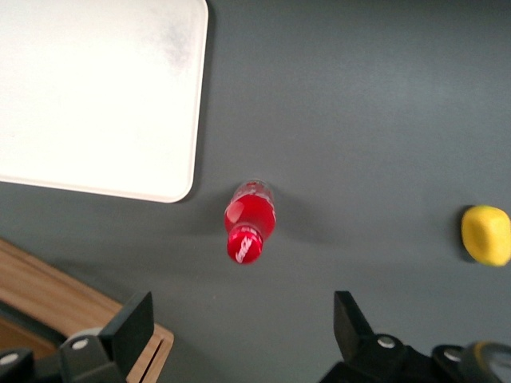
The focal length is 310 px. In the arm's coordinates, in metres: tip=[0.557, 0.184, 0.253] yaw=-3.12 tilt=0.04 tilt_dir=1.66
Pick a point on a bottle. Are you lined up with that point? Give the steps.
Bottle: at (249, 217)
Where the gripper would land: (246, 242)
Gap right in the picture: about 0.001 m
Gap up in the picture: about 0.011 m
Picture right, in the arm's axes = (cos(yaw), sin(yaw)) = (cos(-3.12), sin(-3.12)) = (-1.000, -0.022)
Picture up, in the arm's axes = (-sin(yaw), cos(yaw)) = (0.022, -1.000)
Move = gap right * picture right + gap up * picture up = 0.001 * (-1.000, -0.022) + 0.011 * (0.022, -1.000) = (-0.001, -0.011) m
New position = tip + move = (0.557, 0.184) + (-0.001, -0.011) = (0.556, 0.173) m
Length of the move = sqrt((-0.001)^2 + (-0.011)^2) = 0.011 m
Lined up (within 0.02 m)? 0.011 < 0.02, so yes
